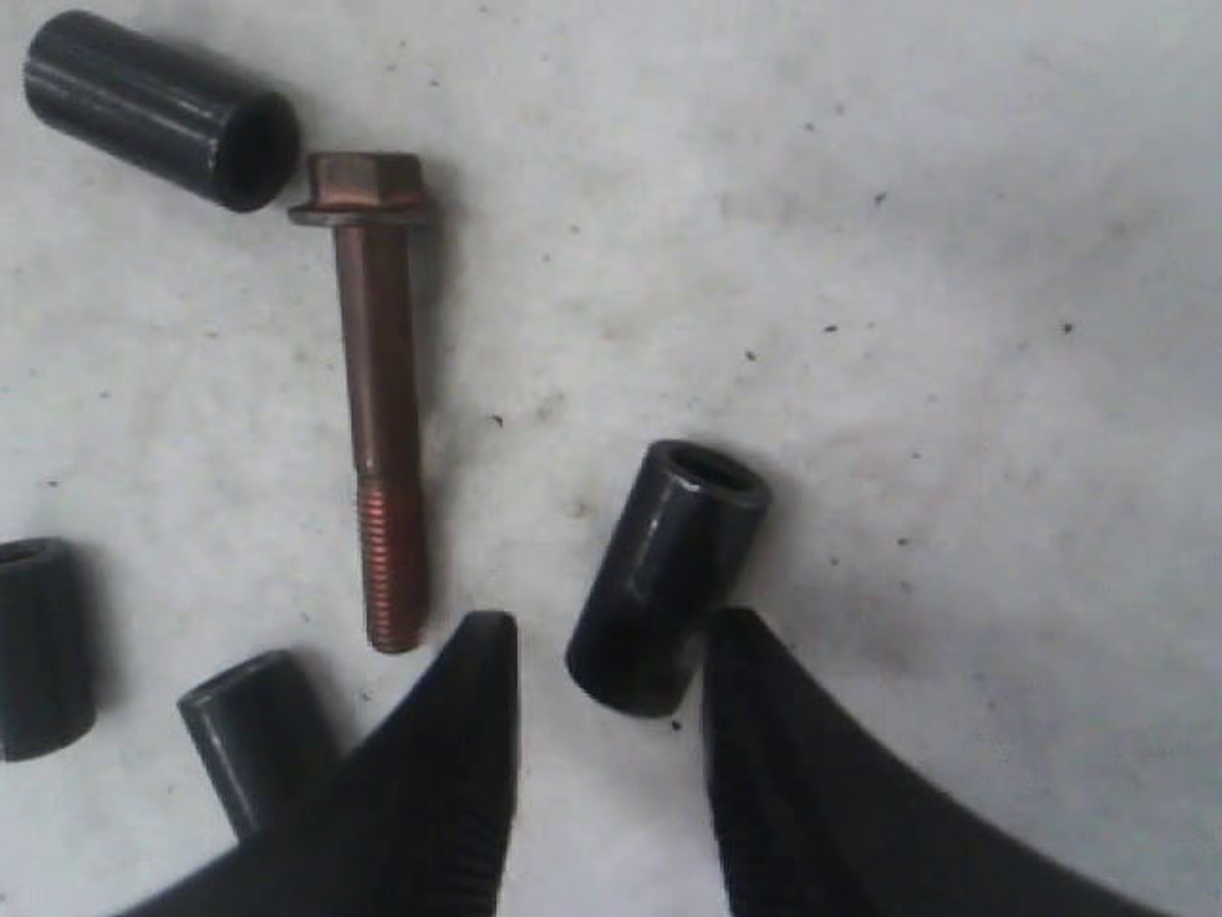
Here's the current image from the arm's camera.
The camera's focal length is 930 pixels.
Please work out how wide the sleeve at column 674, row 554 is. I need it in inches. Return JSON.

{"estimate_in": 0.7}

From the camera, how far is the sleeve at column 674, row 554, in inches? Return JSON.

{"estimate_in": 4.7}

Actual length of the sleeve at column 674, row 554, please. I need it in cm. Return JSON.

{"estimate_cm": 3.7}

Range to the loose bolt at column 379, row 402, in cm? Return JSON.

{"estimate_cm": 13.1}

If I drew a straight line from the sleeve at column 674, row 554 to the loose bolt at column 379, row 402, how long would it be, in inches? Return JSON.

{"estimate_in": 1.8}

